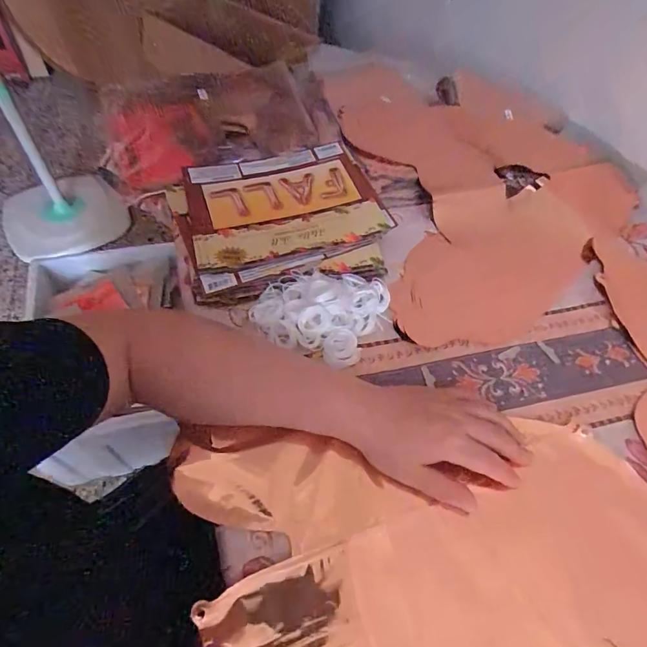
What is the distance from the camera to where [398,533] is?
1.040 ft

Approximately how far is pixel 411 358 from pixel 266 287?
0.532 ft

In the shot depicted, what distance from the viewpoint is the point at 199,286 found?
1.338 ft

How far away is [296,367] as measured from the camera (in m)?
0.378

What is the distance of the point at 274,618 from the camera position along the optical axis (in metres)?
0.280

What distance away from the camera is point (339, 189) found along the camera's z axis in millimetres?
468

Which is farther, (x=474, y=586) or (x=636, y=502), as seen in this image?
(x=636, y=502)

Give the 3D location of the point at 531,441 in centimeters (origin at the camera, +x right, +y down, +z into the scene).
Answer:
(18.6, 10.5, 36.7)

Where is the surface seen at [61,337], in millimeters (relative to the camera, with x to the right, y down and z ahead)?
(-189, 10, 297)

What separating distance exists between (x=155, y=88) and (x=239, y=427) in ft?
1.584

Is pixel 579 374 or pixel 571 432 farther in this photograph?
pixel 579 374

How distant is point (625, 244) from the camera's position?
19.98 inches

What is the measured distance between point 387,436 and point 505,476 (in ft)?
0.327

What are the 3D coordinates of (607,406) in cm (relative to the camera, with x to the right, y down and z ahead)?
(26.9, 7.8, 38.9)

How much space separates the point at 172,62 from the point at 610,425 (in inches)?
25.07

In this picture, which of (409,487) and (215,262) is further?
(215,262)

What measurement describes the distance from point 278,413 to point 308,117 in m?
0.409

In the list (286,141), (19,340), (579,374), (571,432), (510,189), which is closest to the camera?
(19,340)

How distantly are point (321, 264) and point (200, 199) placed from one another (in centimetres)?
15.8

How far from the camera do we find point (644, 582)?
31.3cm

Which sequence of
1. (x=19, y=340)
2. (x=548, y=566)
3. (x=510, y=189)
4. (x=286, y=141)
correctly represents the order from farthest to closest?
1. (x=286, y=141)
2. (x=510, y=189)
3. (x=548, y=566)
4. (x=19, y=340)

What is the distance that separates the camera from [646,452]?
36.8 centimetres

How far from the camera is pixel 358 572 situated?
0.978 ft
